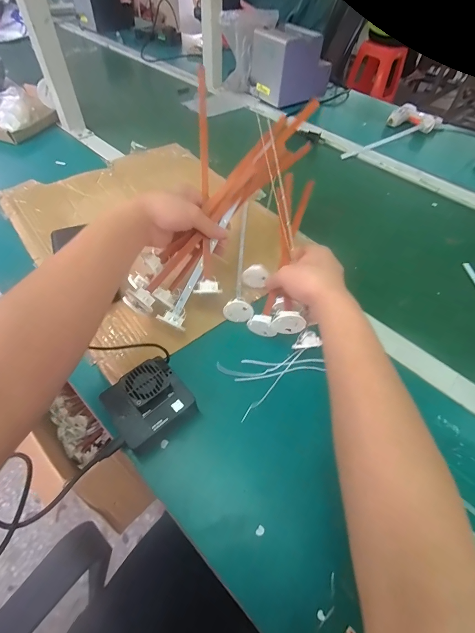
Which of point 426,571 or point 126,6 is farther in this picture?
point 126,6

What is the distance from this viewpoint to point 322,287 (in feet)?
1.02

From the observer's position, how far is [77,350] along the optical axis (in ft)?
0.91

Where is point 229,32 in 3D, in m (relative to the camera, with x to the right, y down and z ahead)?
(-0.022, -0.759, 0.836)

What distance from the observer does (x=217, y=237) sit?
1.318 feet

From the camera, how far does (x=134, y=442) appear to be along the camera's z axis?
0.979 ft

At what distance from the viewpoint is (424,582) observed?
176 millimetres

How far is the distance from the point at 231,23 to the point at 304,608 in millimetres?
1161

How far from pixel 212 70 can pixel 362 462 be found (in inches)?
42.02

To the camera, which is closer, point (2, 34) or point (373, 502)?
point (373, 502)

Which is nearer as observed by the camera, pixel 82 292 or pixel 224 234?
pixel 82 292

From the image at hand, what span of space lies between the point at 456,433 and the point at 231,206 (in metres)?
0.38

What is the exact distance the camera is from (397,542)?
195 mm

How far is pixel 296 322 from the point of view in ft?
1.20

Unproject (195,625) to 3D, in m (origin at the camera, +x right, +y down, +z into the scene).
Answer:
(-0.056, 0.412, 0.417)

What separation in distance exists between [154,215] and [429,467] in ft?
1.08

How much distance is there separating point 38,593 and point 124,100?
1716 mm

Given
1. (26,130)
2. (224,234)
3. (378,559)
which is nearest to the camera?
(378,559)

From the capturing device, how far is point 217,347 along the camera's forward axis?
38.7 cm

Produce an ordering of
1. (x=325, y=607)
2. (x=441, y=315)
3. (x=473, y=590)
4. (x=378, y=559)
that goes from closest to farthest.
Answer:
1. (x=473, y=590)
2. (x=378, y=559)
3. (x=325, y=607)
4. (x=441, y=315)

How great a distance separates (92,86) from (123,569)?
1650 millimetres

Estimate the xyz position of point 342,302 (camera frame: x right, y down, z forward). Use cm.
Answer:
(9.9, -1.3, 29.5)

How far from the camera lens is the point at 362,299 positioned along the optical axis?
0.47 metres
